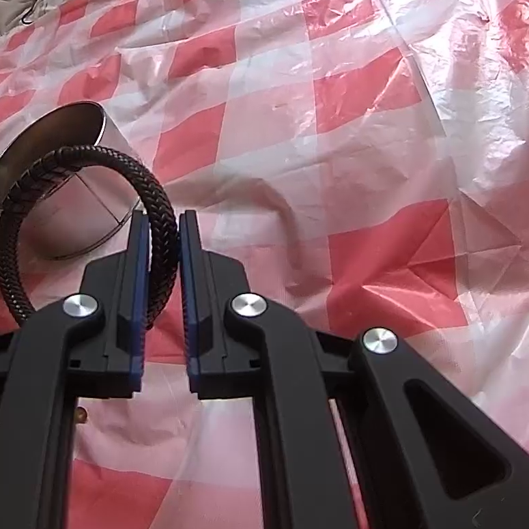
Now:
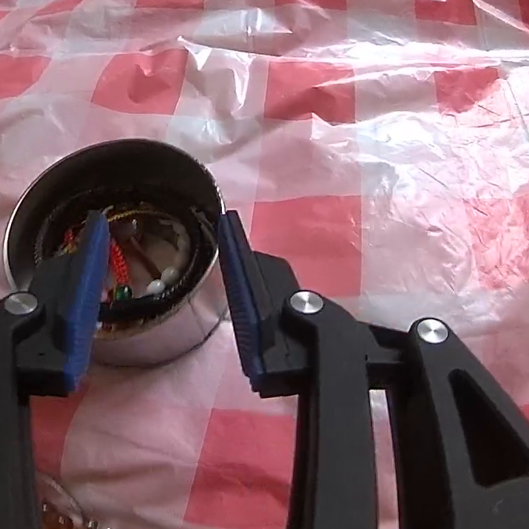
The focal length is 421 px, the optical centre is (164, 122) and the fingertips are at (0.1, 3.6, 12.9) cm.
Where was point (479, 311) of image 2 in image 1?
[311, 147]
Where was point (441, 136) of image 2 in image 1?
[307, 48]
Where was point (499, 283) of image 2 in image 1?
[336, 124]
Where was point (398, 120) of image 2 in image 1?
[270, 49]
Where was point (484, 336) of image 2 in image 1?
[317, 164]
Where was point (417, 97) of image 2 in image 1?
[288, 28]
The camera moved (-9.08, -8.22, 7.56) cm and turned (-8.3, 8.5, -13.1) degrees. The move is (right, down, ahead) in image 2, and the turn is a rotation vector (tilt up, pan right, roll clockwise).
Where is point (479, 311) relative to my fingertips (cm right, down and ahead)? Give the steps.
In image 1: (311, 147)
Lens distortion: too large to triangulate
Depth by eye ≈ 12.7 cm
Right of the camera ≈ 13.3 cm
Down from the camera ≈ 8.0 cm
From the fingertips = (right, down, depth) − fingertips = (13.3, 8.0, 12.7) − (0.1, 3.6, 12.9) = (13.2, 4.4, -0.2) cm
Between the fingers? no
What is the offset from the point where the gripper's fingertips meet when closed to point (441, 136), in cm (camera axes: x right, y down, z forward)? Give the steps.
In image 1: (307, 48)
Lens distortion: too large to triangulate
Depth by eye ≈ 20.4 cm
Right of the camera ≈ 16.0 cm
Down from the camera ≈ 0.8 cm
From the fingertips = (right, down, depth) − fingertips = (16.0, 0.8, 20.4) − (0.1, 3.6, 12.9) = (15.9, -2.8, 7.5) cm
Between the fingers? no
